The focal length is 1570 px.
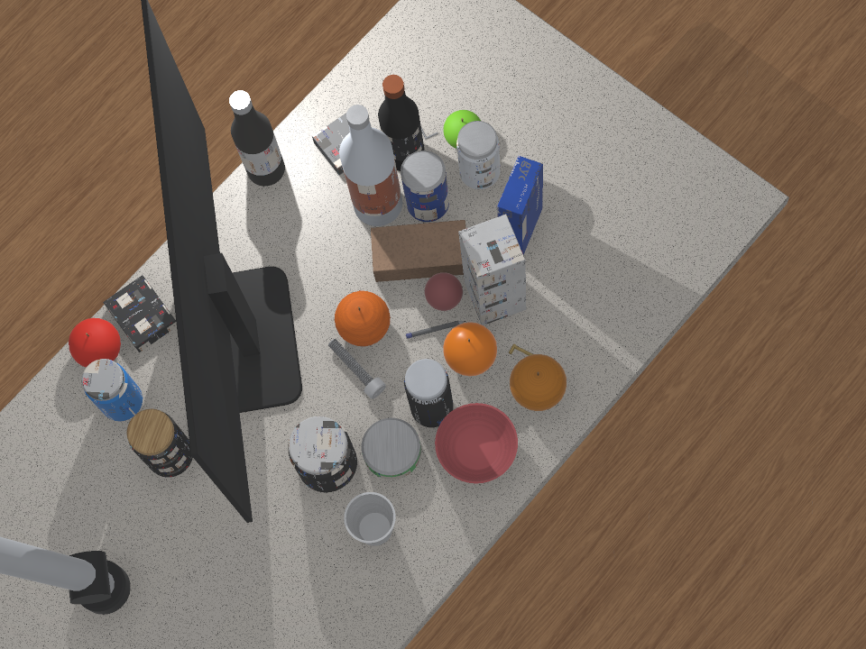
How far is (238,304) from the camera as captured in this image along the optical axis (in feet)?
7.138

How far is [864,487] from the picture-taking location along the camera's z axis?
2.947 meters

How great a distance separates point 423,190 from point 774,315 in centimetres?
105.5

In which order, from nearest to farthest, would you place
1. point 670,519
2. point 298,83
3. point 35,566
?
point 35,566 → point 670,519 → point 298,83

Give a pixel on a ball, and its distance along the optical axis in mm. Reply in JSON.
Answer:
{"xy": [443, 291], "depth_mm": 2298}

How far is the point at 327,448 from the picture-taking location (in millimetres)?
2172

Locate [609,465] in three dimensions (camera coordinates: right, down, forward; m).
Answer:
(0.336, 0.269, 2.991)

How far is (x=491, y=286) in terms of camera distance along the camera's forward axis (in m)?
2.194

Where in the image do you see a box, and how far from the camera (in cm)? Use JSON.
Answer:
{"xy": [417, 251], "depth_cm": 233.2}

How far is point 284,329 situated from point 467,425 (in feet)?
1.022

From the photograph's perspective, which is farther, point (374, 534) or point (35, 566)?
point (374, 534)

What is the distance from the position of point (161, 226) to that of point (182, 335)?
4.638ft

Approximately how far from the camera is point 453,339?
2.261 m

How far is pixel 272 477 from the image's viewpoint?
227.9 cm

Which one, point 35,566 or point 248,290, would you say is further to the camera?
point 248,290

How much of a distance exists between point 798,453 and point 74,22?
69.49 inches

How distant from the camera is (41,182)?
3.260 metres

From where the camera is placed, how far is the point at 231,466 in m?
2.032

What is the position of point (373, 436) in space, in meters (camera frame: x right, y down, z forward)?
(-0.085, 0.161, 2.253)
